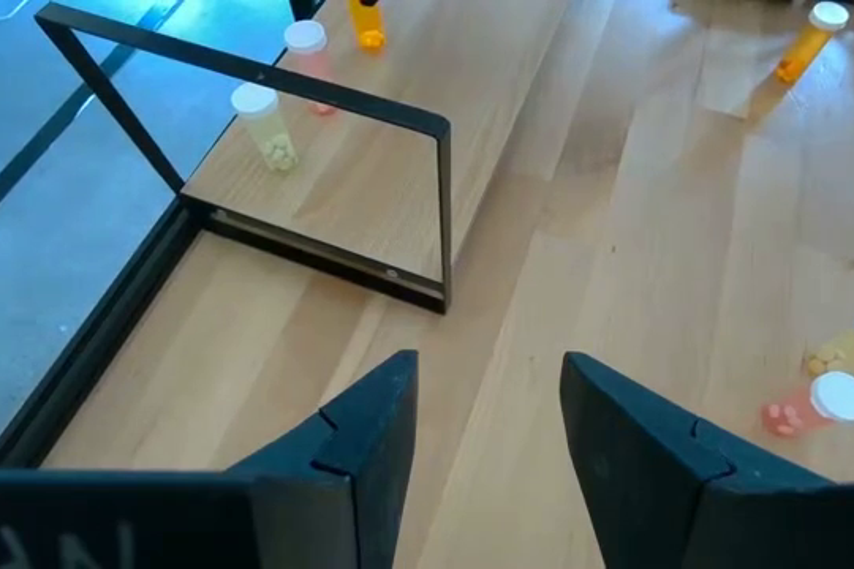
L/R offset to the white cap @ x=840, y=397 = Right by 20.8 centimetres.
